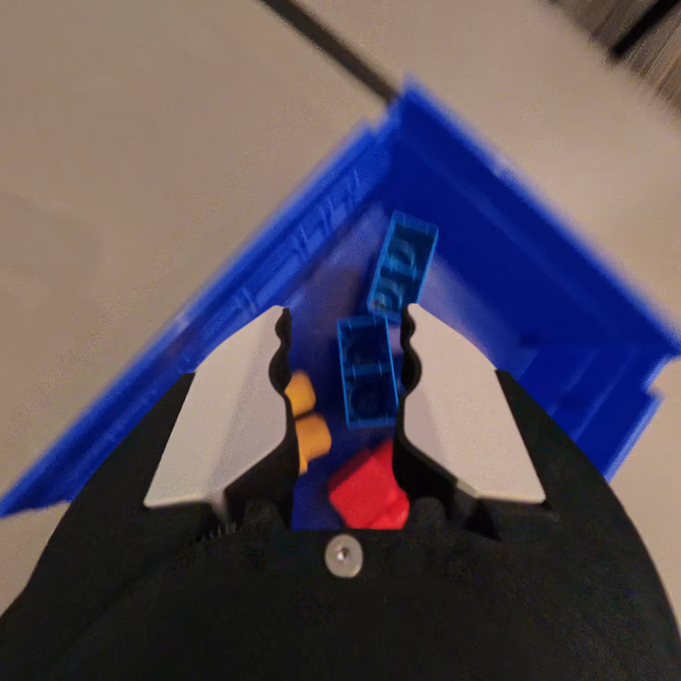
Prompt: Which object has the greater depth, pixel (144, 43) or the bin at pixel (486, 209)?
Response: That's pixel (144, 43).

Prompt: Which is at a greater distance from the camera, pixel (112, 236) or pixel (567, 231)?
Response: That's pixel (112, 236).

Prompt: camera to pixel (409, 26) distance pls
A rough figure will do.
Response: It's roughly 0.28 metres from the lens.

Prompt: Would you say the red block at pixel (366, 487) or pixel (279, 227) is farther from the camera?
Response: Farther: the red block at pixel (366, 487)

